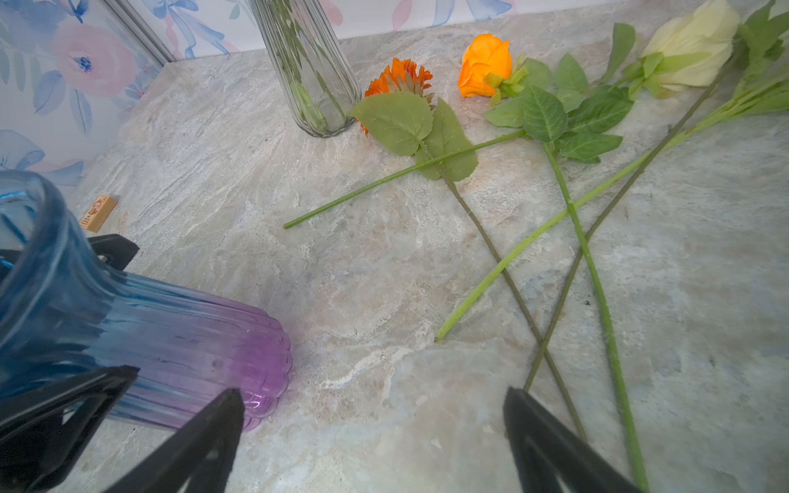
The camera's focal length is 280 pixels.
Measured from the fingertips, the cream bloom seen at (692, 47) is 43 centimetres away.
Along the gripper's own axes, the orange bloom seen at (402, 77) is offset from the fingertips by 3 centimetres right, 11 centimetres up and 32 centimetres forward.
